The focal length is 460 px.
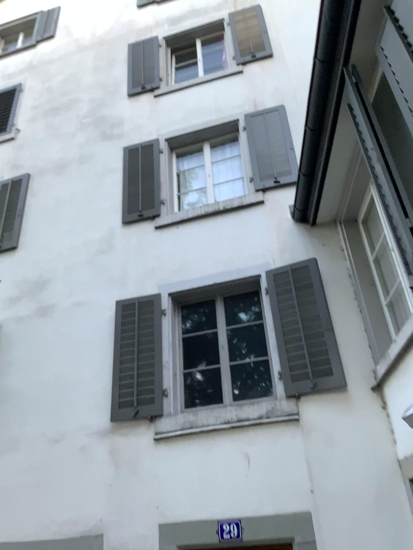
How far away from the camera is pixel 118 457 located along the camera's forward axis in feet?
14.7

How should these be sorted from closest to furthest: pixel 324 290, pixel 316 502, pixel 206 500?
pixel 316 502 < pixel 206 500 < pixel 324 290

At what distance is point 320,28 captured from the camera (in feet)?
11.2

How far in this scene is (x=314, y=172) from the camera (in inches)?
177

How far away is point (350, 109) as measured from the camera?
3.21 meters

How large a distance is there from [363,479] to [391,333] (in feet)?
4.11

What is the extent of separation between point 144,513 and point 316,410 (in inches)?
71.0

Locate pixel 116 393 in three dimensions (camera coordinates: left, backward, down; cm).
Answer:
(93, -479, 129)

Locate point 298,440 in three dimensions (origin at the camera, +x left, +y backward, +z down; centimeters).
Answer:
(-82, -406, 151)

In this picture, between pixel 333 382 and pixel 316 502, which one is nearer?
pixel 316 502

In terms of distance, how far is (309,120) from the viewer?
13.3ft

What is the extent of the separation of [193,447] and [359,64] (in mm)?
3536

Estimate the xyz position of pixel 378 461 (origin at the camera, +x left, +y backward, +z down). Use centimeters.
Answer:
(-143, -381, 159)

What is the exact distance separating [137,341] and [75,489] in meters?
1.53

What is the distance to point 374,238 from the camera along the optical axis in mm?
4332

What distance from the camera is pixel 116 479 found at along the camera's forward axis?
438 centimetres

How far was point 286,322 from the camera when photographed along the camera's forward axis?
15.1 feet

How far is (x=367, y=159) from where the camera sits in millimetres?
2906

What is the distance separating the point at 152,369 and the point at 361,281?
231 centimetres

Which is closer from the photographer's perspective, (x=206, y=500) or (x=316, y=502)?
(x=316, y=502)

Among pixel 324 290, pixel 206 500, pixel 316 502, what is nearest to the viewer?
pixel 316 502

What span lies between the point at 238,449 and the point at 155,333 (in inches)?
58.3

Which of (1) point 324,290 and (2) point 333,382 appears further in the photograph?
(1) point 324,290
